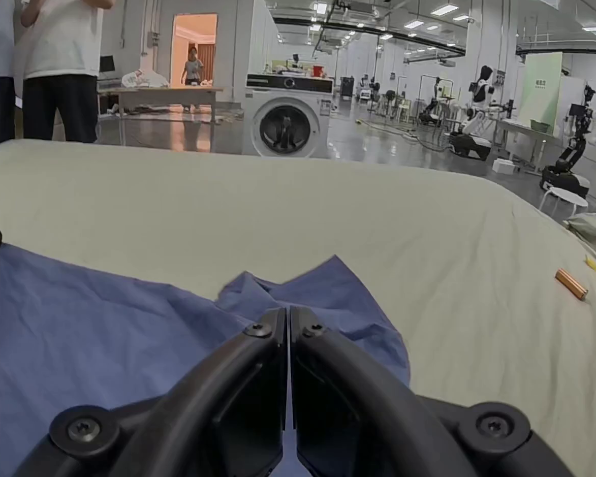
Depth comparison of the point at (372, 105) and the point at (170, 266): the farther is the point at (372, 105).
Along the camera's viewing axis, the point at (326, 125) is 180 centimetres out.
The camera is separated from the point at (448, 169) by 324 centimetres.
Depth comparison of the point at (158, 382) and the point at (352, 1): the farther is the point at (352, 1).
